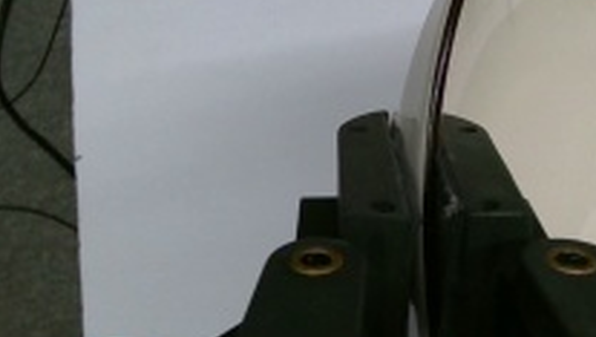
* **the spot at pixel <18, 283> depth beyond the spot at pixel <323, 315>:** 88.1cm
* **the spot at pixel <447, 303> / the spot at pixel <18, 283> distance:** 97.4cm
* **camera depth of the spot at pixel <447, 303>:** 8.2cm
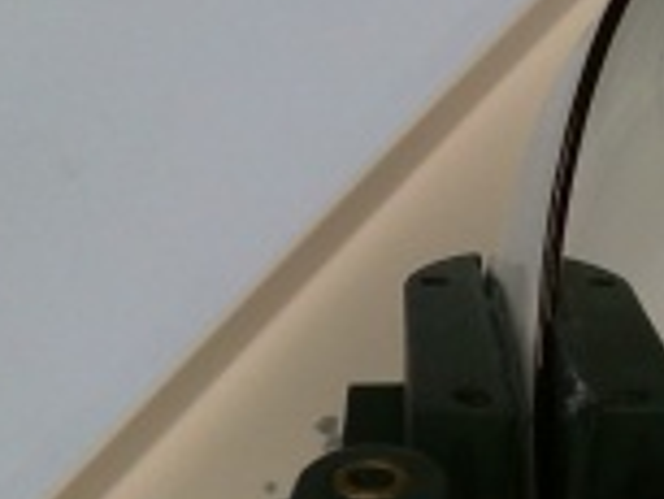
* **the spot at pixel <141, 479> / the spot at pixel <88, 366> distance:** 3.9cm
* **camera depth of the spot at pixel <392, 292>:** 27.3cm
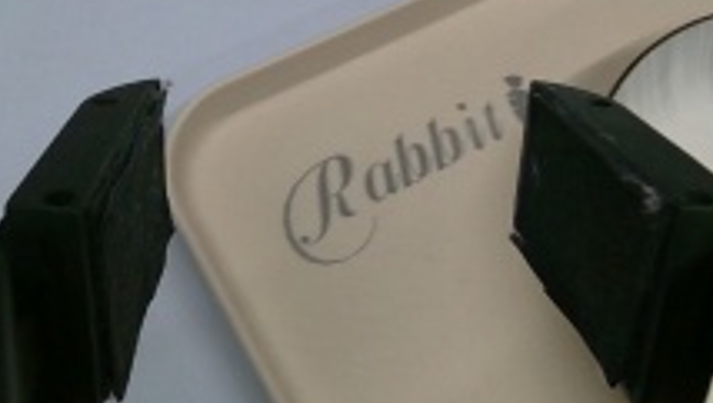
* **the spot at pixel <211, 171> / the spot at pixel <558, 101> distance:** 14.7cm
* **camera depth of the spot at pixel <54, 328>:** 7.7cm
